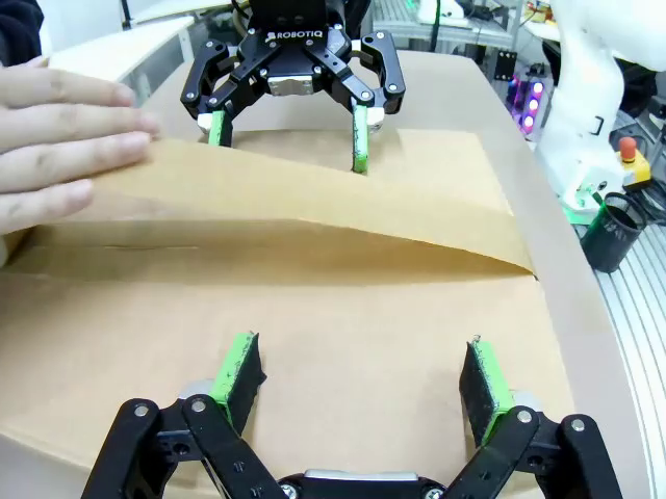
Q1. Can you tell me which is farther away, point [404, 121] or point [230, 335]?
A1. point [404, 121]

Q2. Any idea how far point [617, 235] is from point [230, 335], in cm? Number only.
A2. 53.7

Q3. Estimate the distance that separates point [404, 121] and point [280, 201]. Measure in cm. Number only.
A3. 36.3

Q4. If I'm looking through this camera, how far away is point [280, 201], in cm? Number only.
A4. 17.2

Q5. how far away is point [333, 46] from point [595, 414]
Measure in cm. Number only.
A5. 33.4

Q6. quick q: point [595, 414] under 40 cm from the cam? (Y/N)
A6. Y

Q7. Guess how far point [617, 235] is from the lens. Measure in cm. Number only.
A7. 43.7

